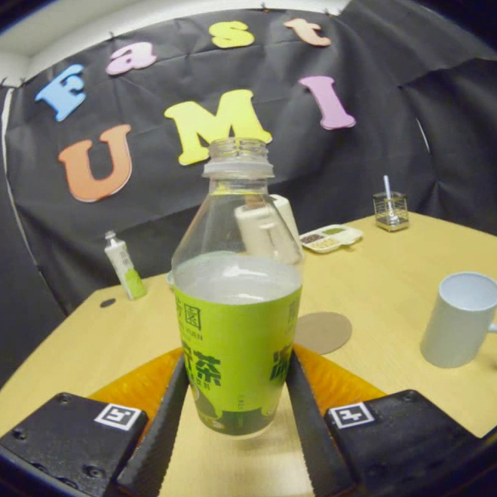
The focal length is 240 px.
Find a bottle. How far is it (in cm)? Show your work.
Position in the image: (237, 257)
Endpoints: (173, 284), (300, 289)
Apparent size = sqrt((300 - 173)**2 + (289 - 284)**2) = 127 px
Physical size ~ 5.6 cm
Distance from the camera = focal length * physical size / apparent size = 240 * 5.6 / 127 = 10.6 cm
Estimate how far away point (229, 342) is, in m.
0.099
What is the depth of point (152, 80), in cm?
68.0
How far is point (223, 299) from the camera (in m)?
0.096
